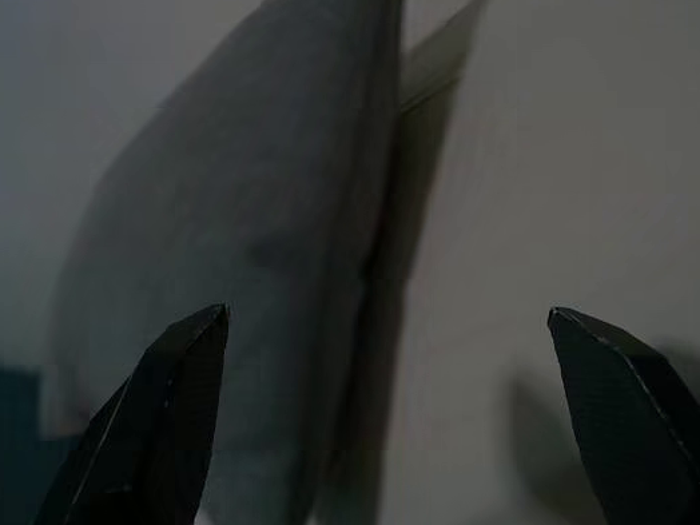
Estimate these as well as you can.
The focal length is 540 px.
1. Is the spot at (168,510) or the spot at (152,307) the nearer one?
That's the spot at (168,510).
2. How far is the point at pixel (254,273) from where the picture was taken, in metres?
I'd say 0.201 meters.
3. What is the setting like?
Dim, with pale plain surfaces
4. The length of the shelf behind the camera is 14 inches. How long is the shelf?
14 inches
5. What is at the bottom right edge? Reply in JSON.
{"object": "dark gripper finger"}
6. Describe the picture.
A dim view between two dark gripper fingers shows a large grey, soft-looking object with a curved outline on the left and a pale plain surface on the right.
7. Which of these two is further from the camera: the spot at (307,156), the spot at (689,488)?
I'd go with the spot at (307,156).
